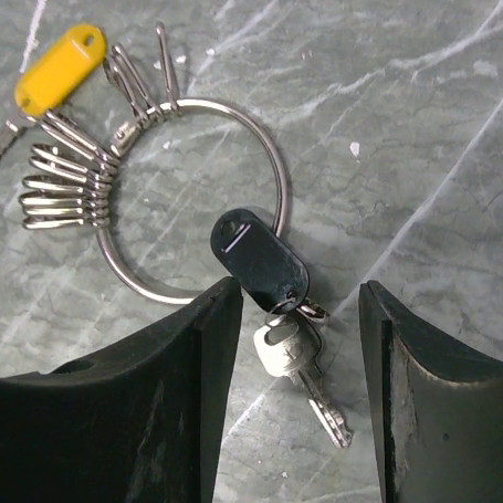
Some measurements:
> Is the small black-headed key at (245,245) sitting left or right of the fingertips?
left
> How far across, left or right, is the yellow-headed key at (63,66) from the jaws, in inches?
4.2 left
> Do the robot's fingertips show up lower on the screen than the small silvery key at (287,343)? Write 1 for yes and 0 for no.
0
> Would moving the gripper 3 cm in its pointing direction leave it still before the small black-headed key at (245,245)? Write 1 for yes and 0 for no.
0
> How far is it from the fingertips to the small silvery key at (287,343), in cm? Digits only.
2.9
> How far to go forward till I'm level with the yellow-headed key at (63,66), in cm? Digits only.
9.3
